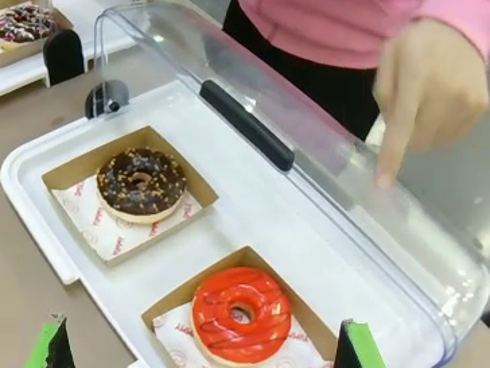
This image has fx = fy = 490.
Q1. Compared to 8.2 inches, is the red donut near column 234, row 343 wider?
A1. no

